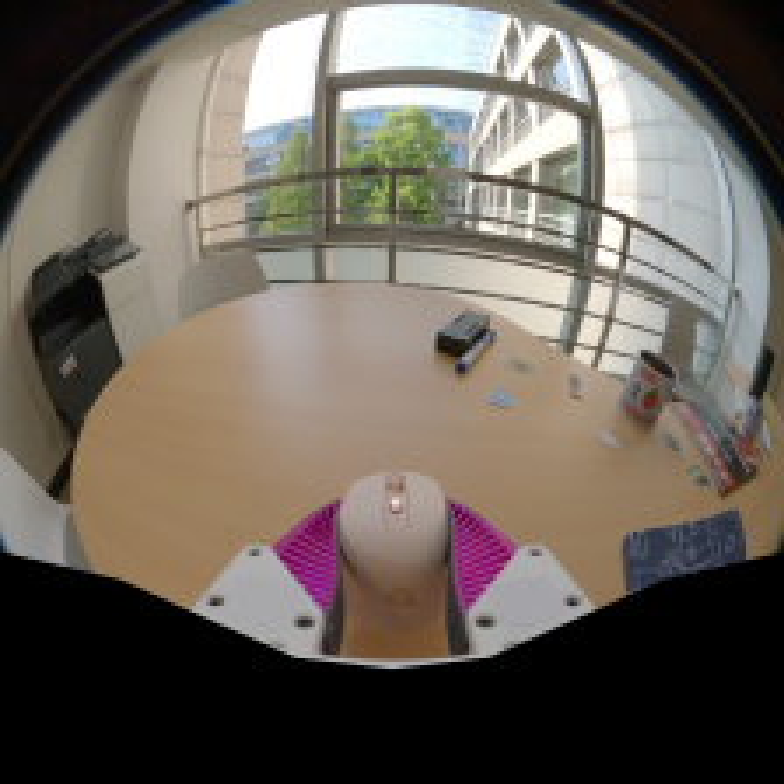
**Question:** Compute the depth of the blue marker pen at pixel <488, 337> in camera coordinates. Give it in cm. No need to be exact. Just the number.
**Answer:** 47

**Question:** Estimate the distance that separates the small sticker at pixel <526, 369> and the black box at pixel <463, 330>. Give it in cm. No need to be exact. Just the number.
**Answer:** 11

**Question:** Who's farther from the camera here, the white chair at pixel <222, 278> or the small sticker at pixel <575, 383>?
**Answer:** white chair

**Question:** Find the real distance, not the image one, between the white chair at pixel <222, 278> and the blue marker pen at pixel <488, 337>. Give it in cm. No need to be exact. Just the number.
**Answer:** 99

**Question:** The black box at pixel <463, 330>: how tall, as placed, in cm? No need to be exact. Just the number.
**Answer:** 4

